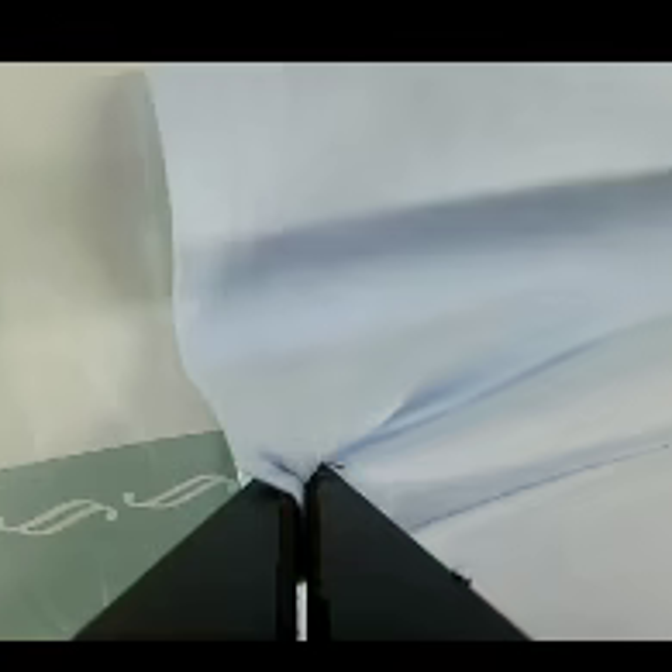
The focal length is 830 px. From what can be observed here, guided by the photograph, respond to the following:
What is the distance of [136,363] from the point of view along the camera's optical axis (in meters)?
0.224

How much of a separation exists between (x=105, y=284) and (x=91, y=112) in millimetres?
43

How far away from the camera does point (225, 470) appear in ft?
0.807

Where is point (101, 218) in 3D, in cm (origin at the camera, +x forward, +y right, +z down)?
(20.8, -5.9, -3.0)

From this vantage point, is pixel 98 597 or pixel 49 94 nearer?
pixel 49 94

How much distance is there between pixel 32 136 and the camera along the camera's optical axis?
196 millimetres

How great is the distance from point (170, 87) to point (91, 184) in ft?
0.101

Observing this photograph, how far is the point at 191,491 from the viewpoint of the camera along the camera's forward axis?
0.245m

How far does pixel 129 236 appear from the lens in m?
0.211

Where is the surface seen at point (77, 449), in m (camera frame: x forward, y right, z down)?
(0.228, -0.072, 0.032)

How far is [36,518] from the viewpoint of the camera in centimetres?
23.2

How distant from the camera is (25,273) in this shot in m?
0.206

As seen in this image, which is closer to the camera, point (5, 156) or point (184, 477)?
point (5, 156)

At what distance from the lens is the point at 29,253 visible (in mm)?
205

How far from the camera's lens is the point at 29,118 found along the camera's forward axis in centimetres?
19.4

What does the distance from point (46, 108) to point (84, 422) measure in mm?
83

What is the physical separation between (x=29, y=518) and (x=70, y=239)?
0.270 feet

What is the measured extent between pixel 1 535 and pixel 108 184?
0.105 m

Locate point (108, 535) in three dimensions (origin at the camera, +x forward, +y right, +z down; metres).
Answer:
(0.241, -0.067, 0.059)

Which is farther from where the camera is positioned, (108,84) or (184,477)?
(184,477)

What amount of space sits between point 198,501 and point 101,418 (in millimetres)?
41
